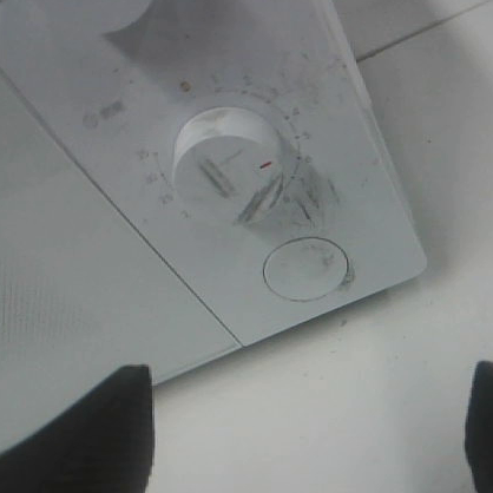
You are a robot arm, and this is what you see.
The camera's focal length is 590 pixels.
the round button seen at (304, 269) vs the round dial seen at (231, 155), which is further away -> round button
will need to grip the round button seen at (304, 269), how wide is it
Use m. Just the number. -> 0.034
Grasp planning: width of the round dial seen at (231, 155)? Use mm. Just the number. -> 34
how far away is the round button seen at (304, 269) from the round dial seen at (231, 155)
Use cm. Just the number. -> 7.2
